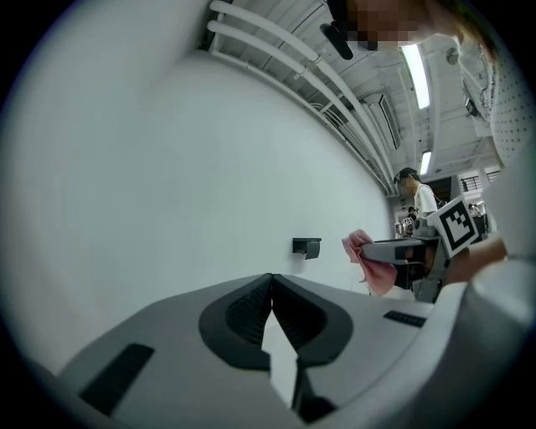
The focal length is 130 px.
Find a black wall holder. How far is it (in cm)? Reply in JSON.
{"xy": [307, 247], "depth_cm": 73.4}
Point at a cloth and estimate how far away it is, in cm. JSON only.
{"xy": [368, 262], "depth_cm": 16.6}
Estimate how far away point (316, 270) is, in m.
0.893
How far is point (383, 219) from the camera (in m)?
2.507
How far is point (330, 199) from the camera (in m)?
1.138
